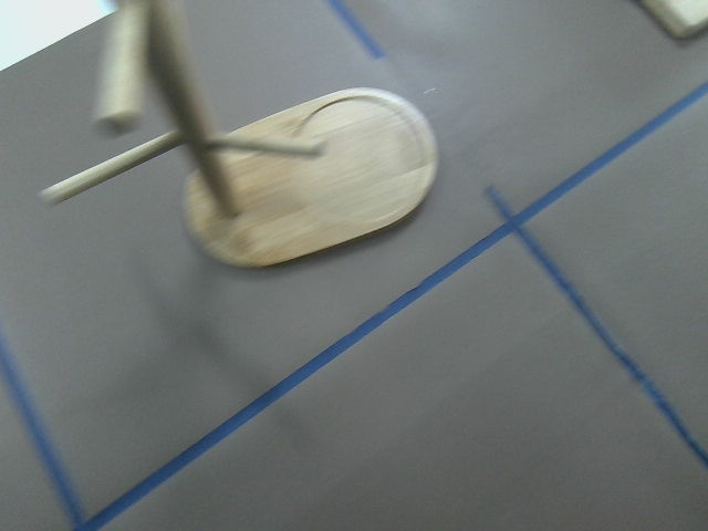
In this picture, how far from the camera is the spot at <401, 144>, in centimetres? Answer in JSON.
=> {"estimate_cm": 46.5}
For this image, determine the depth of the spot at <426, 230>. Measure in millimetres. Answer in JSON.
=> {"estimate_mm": 445}
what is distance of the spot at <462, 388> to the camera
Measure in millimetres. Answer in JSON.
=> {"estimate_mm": 405}
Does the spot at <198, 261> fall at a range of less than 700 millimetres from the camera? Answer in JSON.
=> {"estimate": true}
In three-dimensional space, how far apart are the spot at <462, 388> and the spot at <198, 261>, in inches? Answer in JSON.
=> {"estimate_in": 9.5}
